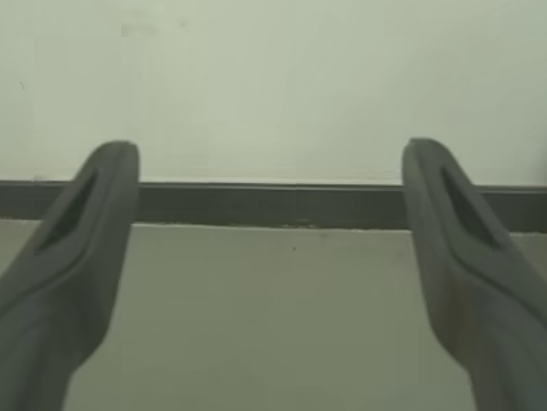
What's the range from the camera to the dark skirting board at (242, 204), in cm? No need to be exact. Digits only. 60
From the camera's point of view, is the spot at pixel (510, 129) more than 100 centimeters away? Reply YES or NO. NO
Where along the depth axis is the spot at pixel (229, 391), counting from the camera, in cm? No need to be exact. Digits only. 50
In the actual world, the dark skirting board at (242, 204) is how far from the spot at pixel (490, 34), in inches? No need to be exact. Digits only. 10
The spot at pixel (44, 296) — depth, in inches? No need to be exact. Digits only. 3
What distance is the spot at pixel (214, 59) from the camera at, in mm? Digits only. 507
